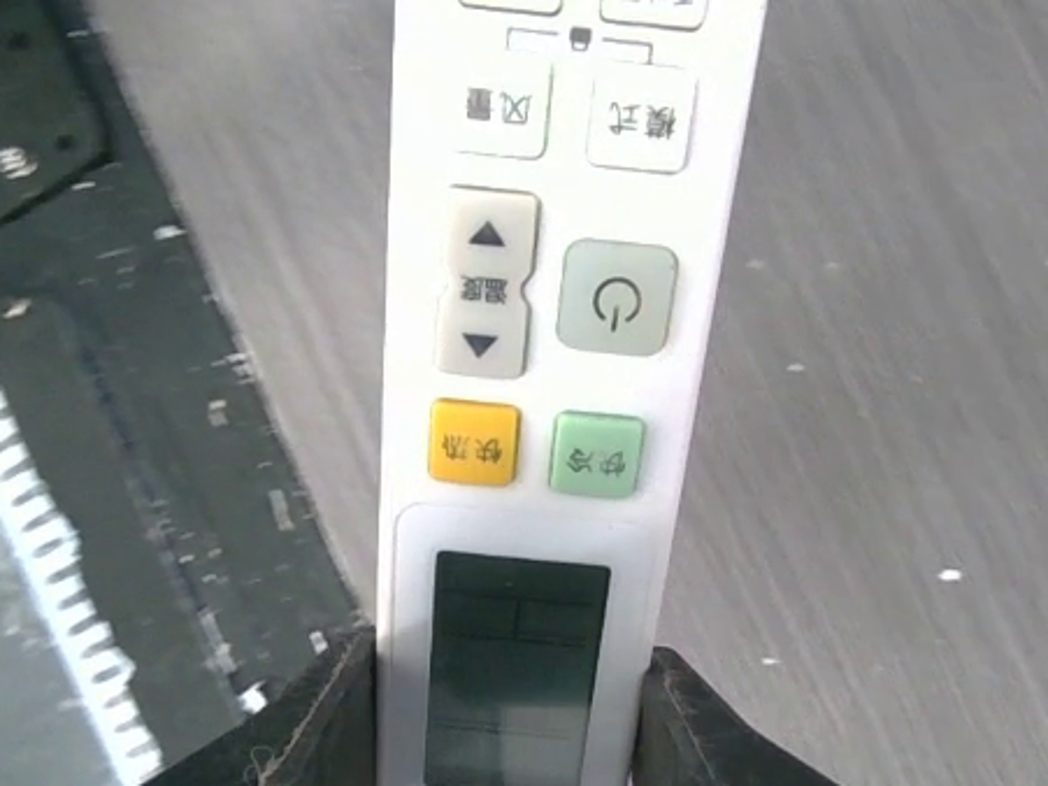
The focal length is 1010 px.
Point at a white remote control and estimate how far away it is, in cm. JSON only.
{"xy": [575, 84], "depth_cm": 9.7}
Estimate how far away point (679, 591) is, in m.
0.34
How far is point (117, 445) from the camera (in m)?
0.38
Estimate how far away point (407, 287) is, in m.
0.11
